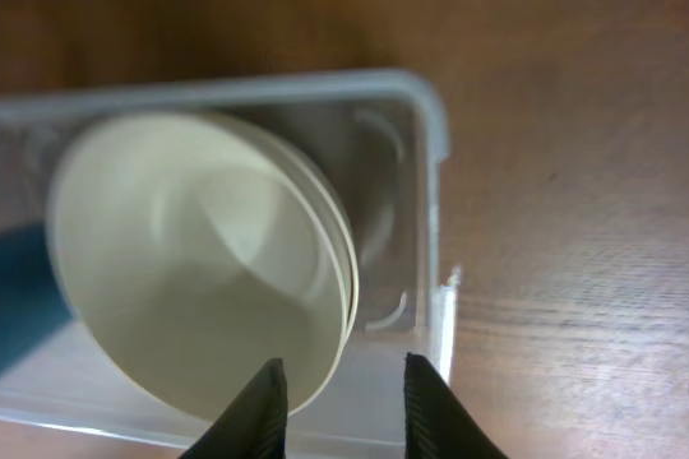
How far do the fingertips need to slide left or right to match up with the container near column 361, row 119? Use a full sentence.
Relative to the jaws, the side-to-side position of the container near column 361, row 119 is 1.5 centimeters to the right.
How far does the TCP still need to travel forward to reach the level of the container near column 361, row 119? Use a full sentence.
Counting only the direction the gripper points, the container near column 361, row 119 is ahead of the jaw tips by 17.5 centimeters.
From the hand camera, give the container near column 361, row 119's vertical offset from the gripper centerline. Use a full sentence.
The TCP, moving up or down in the tool frame to center on the container near column 361, row 119, needs to go 2.8 centimeters up.
